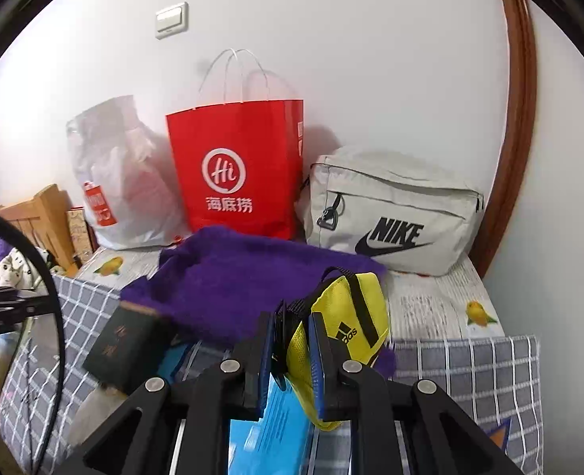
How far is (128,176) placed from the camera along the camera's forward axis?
1.223 feet

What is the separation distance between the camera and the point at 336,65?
40.0cm

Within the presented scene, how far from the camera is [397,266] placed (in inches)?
16.02

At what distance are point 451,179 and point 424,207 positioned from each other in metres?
0.089

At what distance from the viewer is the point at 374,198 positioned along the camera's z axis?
15.17 inches

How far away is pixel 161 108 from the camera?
482mm

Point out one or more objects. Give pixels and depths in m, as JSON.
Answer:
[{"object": "dark green box", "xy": [122, 344], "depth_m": 0.220}, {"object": "red paper bag", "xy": [239, 173], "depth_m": 0.402}, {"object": "purple towel", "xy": [239, 289], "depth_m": 0.380}, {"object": "grey Nike bag", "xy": [393, 212], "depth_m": 0.381}]

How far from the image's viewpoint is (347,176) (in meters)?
0.394

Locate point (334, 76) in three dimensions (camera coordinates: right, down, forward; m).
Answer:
(0.084, -0.327, 0.415)

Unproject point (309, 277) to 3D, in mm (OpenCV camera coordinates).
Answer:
(30, 66, 402)

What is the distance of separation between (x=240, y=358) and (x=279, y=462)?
14.8 cm

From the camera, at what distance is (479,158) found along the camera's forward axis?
0.437 m

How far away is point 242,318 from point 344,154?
1.034 ft

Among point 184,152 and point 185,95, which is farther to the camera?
point 185,95

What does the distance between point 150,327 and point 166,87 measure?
529 millimetres

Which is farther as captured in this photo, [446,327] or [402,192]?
[402,192]

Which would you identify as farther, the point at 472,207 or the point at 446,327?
the point at 472,207

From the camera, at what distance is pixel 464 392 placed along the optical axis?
0.211 metres
